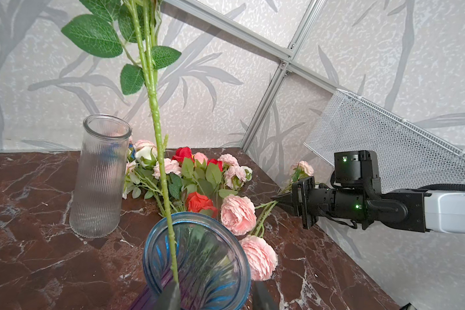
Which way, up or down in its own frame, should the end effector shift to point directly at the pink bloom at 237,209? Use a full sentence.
In the gripper frame, the vertical direction toward the pink bloom at 237,209 is down.
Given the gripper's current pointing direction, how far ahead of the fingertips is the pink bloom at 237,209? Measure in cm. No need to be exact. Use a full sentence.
In the gripper's forward direction, the gap from the tips to the pink bloom at 237,209 measures 31 cm.
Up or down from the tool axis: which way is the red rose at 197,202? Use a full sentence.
For pointing at the red rose at 197,202, the required vertical shift in the end effector's frame is down.
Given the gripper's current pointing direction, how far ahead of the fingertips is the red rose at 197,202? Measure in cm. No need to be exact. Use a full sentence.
In the gripper's forward direction, the gap from the tips to the red rose at 197,202 measures 35 cm.
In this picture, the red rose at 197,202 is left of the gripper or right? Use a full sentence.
In this image, the red rose at 197,202 sits on the gripper's left.
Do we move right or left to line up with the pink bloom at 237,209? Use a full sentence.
In this image, the pink bloom at 237,209 sits on the gripper's right.
